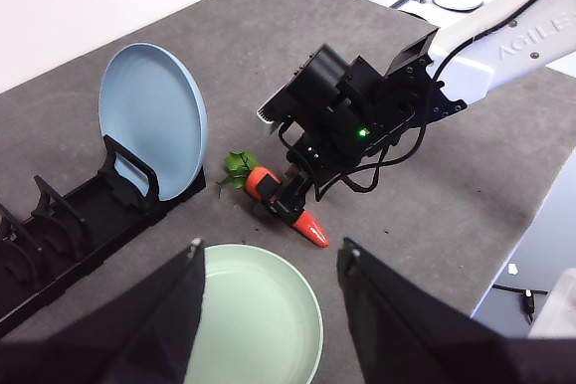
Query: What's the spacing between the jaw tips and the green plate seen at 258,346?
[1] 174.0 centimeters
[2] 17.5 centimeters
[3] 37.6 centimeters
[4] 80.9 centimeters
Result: 3
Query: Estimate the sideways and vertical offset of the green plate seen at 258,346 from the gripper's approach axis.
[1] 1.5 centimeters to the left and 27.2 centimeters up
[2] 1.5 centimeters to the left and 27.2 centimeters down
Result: 2
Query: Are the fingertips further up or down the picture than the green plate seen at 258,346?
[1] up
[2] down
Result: 1
